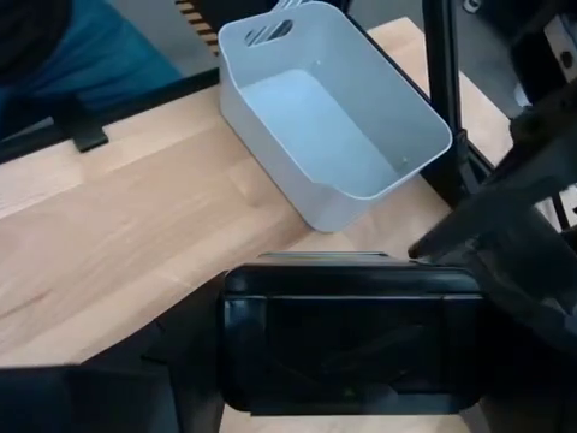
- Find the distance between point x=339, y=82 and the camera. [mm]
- It's about 415 millimetres away.
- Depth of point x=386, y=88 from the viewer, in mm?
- Around 375 millimetres.
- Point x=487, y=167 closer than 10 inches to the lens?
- no
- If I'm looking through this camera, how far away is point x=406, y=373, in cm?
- 8.1 centimetres from the camera.
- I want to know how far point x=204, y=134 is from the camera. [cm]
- 37.1 centimetres or so.
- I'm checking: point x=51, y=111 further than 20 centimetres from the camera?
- yes
